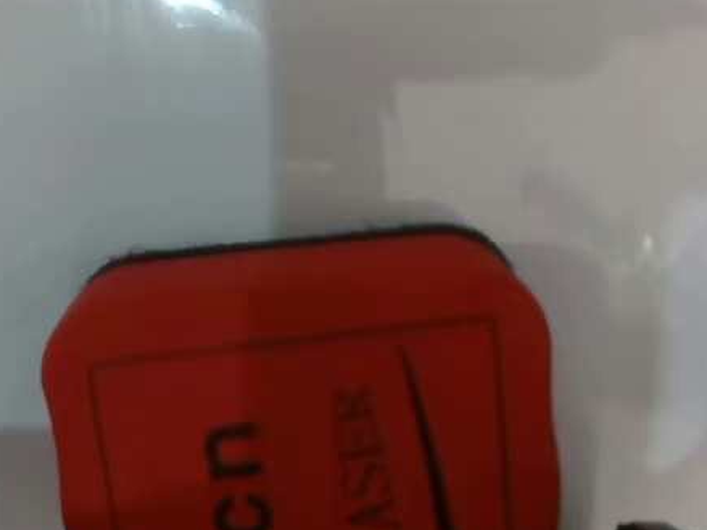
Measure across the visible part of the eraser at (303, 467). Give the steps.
True span ≈ 5.6 cm
Edge pixels: (58, 467), (558, 467)
Span in pixels = 558 - 58 = 500 px
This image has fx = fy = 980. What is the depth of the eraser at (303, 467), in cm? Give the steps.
Distance = focal length · true span / span in pixels = 980 · 5.6 / 500 = 11.0 cm
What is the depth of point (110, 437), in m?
0.110
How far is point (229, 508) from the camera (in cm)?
11.2
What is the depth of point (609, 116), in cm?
11.6
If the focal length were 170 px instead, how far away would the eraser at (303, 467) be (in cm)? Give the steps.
Distance = focal length · true span / span in pixels = 170 · 5.6 / 500 = 1.9 cm
